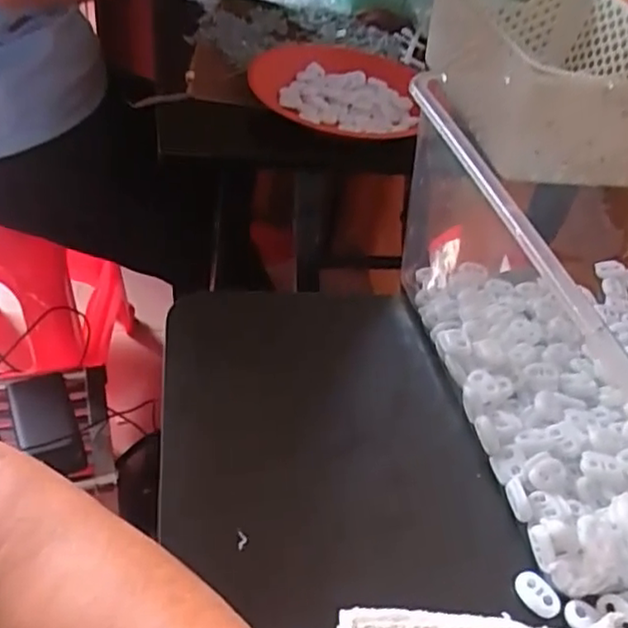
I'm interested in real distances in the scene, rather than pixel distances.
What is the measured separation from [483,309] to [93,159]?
63.7cm

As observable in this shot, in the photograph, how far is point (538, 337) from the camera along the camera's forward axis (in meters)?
0.446

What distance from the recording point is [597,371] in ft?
1.397

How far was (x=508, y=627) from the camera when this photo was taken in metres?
0.299

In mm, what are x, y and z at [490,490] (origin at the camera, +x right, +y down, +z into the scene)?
(97, 97, 364)

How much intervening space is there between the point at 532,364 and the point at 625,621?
0.519ft

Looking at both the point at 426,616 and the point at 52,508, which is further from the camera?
the point at 426,616

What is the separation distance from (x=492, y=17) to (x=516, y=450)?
2.103 ft

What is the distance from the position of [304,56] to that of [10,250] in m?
0.477

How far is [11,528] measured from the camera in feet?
0.825

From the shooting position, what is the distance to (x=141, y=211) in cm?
94.2

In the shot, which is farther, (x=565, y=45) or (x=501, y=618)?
(x=565, y=45)

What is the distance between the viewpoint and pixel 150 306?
1438mm

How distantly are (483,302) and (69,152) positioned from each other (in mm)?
637

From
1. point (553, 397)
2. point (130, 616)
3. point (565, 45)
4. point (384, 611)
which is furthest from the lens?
point (565, 45)

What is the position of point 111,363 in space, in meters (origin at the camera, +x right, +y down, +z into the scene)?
(-0.429, 0.106, 1.401)

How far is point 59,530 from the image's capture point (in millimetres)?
255

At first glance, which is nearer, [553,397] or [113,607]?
[113,607]

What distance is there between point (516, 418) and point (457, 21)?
1.948 ft

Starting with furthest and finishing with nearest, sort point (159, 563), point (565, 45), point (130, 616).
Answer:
point (565, 45), point (159, 563), point (130, 616)

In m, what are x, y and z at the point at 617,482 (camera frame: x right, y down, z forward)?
(0.165, 0.091, 0.358)

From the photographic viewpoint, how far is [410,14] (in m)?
0.855

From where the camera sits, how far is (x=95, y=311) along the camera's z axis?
137.8 cm
